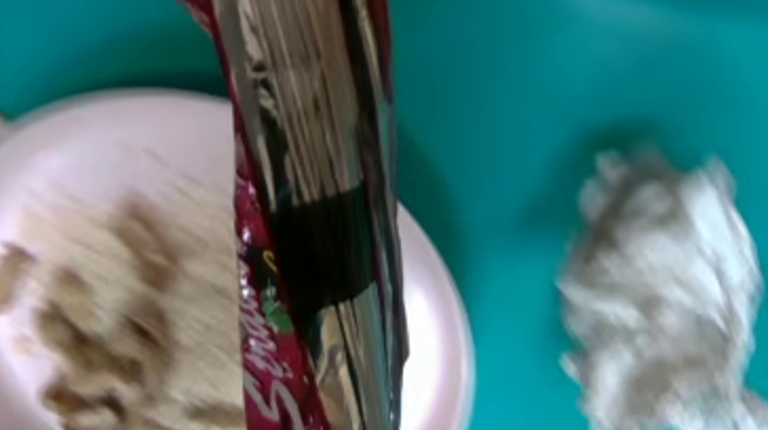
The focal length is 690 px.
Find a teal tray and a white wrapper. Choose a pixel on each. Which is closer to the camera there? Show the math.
Teal tray: pixel (600, 32), depth ≈ 20.0 cm
White wrapper: pixel (661, 281), depth ≈ 17.3 cm
Depths: 17.3 < 20.0
Closer to the camera: white wrapper
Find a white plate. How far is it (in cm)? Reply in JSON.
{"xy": [108, 146], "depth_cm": 20.9}
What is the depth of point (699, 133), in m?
0.209
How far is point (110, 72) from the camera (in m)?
0.215
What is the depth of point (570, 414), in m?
0.252
